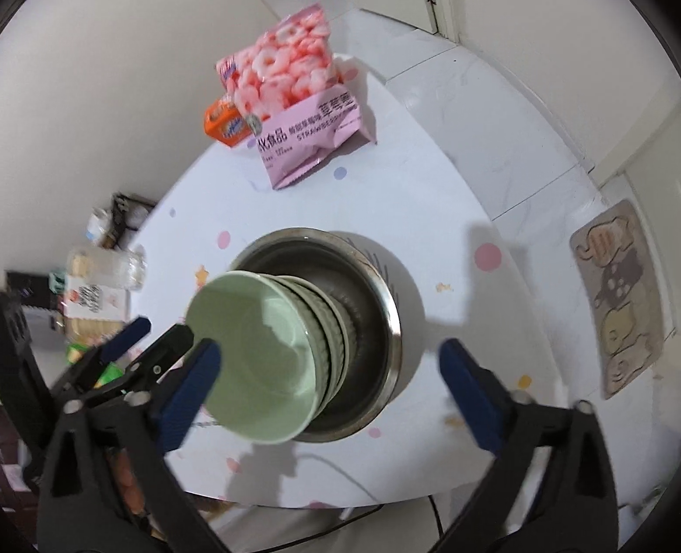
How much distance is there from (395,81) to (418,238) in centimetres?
116.3

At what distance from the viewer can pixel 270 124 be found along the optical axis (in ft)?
0.72

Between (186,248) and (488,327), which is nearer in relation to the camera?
(488,327)

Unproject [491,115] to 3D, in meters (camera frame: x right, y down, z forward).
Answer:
(0.624, -0.640, 0.816)

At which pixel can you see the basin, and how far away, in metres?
(385, 306), 0.186 metres

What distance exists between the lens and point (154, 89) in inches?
21.92

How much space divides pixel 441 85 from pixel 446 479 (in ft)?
4.25

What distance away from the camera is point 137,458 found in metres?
0.04

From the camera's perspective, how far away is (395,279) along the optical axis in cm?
23.7

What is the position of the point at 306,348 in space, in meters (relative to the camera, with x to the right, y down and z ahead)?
(-0.025, 0.054, 0.196)

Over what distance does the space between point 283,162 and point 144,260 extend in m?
0.36

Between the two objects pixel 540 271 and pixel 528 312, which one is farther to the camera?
pixel 540 271

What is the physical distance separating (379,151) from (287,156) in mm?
93

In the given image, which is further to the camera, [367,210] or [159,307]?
[159,307]

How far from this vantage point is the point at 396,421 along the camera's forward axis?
226mm

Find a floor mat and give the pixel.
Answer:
(619, 297)

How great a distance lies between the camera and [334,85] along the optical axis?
200 millimetres

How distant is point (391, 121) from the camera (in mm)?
244

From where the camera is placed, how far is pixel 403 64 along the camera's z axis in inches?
38.14
